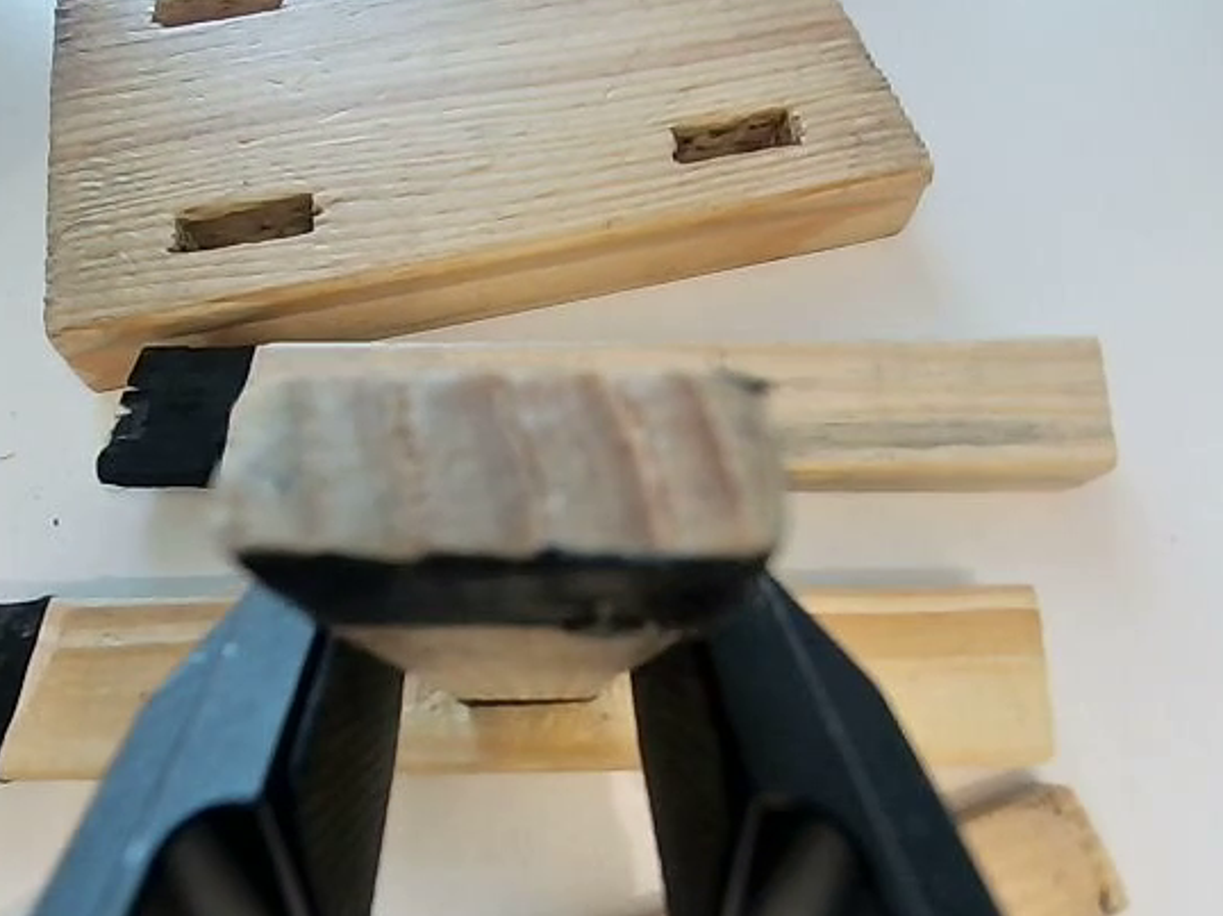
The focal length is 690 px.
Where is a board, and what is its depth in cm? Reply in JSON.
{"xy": [387, 132], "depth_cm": 17.2}
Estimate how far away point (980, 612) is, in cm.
13.6
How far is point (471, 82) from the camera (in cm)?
18.0
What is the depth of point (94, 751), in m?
0.126
